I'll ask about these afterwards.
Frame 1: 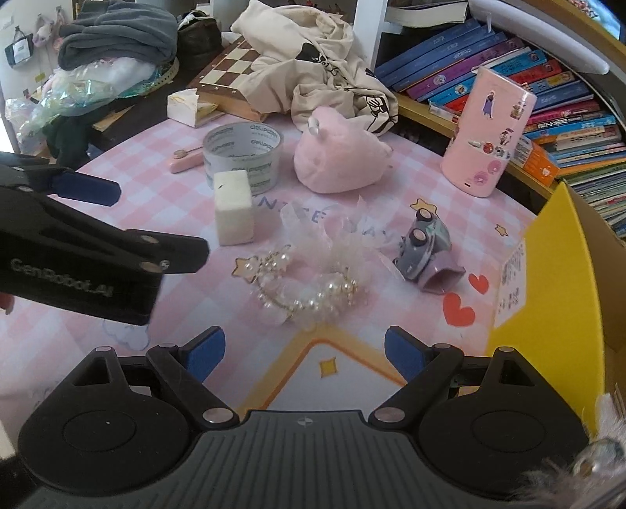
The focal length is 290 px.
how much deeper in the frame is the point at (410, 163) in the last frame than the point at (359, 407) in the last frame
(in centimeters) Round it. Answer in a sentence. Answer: The point at (410, 163) in the last frame is 19 cm farther back.
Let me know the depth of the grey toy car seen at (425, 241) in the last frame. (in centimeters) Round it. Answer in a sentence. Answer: Its depth is about 21 cm.
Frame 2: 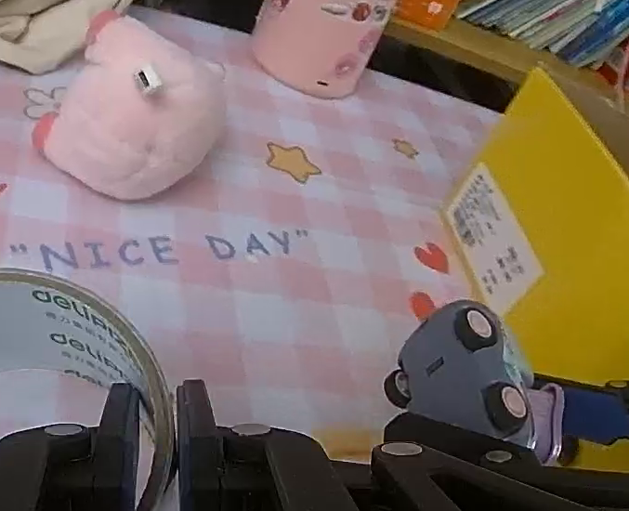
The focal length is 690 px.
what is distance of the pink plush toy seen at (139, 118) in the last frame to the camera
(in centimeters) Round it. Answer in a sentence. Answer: I'd estimate 29 cm.
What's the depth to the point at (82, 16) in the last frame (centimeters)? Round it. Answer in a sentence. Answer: I'd estimate 39 cm.
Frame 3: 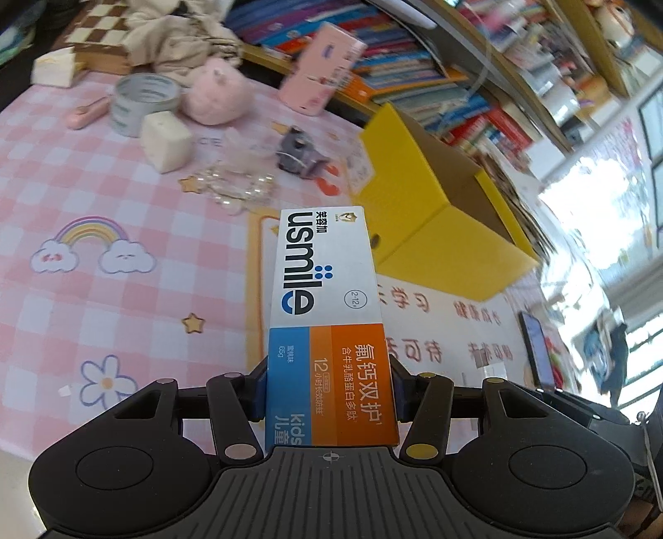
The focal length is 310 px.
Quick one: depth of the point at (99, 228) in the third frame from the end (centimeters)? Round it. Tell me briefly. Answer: Depth: 8 cm.
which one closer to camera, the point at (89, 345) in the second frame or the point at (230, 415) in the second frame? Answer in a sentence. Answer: The point at (89, 345) in the second frame is closer.
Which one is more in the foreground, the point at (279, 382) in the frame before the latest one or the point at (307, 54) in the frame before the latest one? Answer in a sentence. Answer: It looks like the point at (279, 382) in the frame before the latest one is nearer.
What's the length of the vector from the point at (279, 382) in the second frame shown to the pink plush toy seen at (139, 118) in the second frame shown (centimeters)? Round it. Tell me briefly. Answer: Approximately 13 cm.
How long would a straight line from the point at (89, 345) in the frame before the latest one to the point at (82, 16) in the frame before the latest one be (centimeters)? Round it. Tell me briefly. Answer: Around 31 cm.
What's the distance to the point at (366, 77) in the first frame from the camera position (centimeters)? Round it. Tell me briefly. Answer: About 35 cm from the camera.
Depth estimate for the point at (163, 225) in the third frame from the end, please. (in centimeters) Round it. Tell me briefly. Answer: Roughly 25 cm from the viewpoint.
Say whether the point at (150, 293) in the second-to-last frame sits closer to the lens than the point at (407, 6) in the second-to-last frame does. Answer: Yes
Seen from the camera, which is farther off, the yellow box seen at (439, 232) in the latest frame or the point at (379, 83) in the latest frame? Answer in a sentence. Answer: The point at (379, 83) in the latest frame lies farther out.
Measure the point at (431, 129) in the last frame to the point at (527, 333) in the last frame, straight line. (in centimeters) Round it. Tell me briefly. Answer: Estimated: 54 cm.
